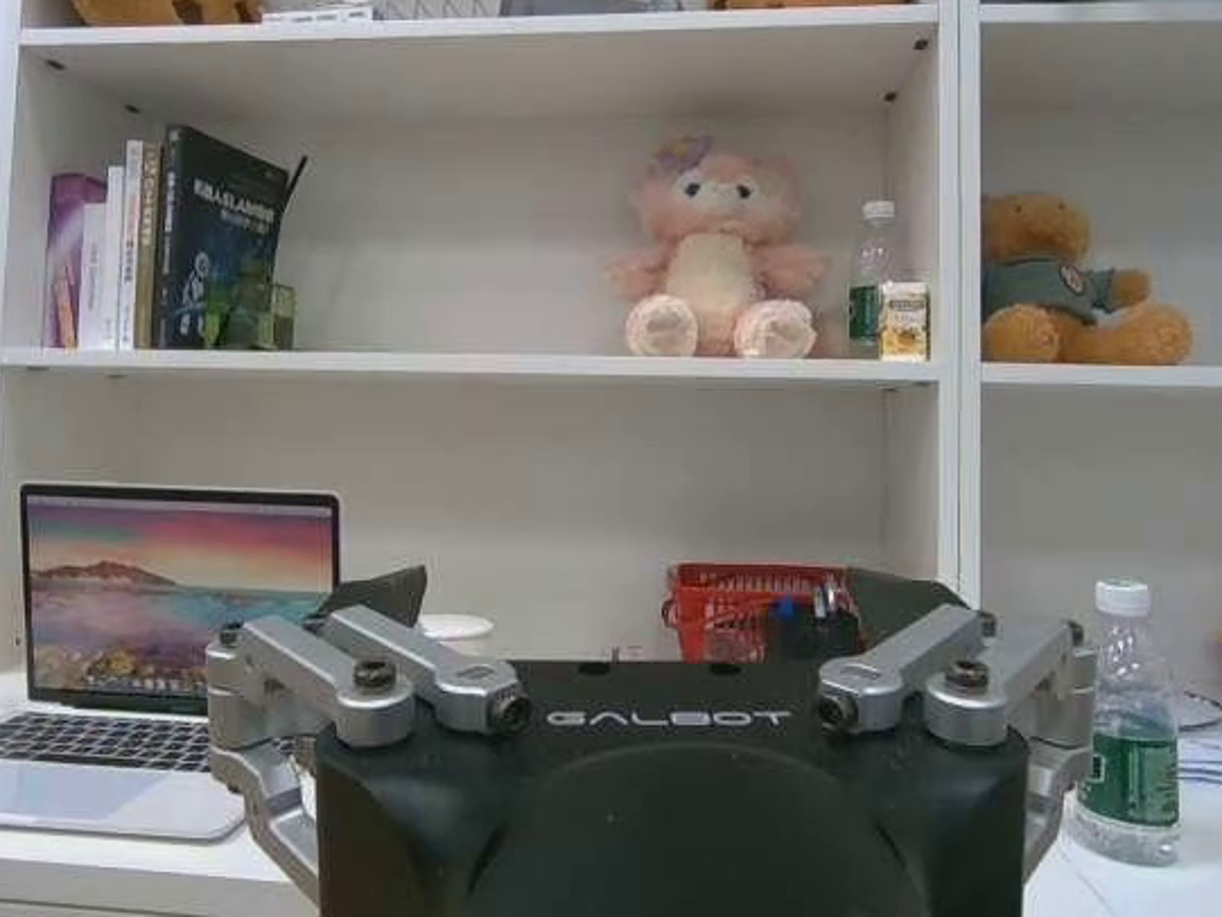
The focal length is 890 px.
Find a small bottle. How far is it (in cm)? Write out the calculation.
Pixel: (1119, 739)
Edge pixels: (1124, 860), (1147, 586)
Apparent span = sqrt((1147 - 1124)**2 + (860 - 586)**2) = 275 px
True span ~ 18.2 cm
Distance = focal length * true span / apparent span = 890 * 18.2 / 275 = 58.9 cm
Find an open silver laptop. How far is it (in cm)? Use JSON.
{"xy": [143, 671], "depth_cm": 78.4}
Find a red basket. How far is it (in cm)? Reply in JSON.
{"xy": [753, 608], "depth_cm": 88.2}
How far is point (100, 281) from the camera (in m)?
0.98
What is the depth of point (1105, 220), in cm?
105.1
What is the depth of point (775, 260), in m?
0.98
